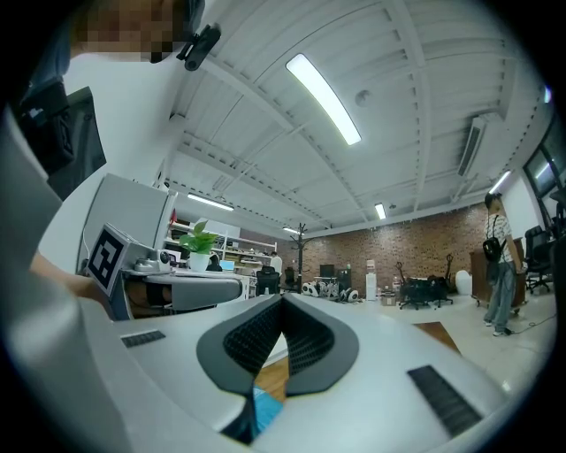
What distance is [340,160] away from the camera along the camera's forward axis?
211.1 cm

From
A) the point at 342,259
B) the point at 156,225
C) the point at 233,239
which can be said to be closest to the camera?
the point at 156,225

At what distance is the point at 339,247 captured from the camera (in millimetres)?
4676

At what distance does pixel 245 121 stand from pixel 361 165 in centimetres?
210.7

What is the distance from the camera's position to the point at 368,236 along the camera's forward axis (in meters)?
4.04

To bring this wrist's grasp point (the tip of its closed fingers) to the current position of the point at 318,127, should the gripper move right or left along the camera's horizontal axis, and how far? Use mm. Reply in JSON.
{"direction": "right", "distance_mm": 519}

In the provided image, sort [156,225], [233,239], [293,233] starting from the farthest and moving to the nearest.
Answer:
[293,233] → [233,239] → [156,225]

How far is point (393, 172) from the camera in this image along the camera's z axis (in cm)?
216.1

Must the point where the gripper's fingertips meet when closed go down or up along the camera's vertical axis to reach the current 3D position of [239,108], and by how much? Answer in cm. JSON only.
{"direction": "up", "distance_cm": 151.9}

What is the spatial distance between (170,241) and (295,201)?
10.914 feet

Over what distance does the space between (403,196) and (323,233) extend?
3.06 metres

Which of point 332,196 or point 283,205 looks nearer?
point 332,196

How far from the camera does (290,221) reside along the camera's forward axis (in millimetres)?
4909

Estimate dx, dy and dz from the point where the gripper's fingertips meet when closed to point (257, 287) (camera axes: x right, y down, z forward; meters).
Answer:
(-0.510, 1.275, 2.604)

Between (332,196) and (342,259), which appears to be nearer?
(332,196)

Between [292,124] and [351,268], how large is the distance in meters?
4.42

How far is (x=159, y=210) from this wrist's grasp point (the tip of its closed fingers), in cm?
103.9

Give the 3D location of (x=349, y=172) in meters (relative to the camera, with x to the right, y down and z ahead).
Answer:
(1.352, -1.049, 2.385)

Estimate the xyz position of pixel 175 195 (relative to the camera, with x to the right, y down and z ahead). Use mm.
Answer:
(-706, -198, 741)

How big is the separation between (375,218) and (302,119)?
13.731 feet

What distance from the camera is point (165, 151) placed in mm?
1341

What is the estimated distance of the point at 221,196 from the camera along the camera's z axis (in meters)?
3.38

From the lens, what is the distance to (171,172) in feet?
7.79

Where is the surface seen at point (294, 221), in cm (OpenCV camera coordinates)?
(48.7, -15.0, 490.1)

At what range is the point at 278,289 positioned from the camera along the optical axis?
9.755 ft

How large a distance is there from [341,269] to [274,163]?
12.858ft

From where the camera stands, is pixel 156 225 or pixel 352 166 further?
pixel 352 166
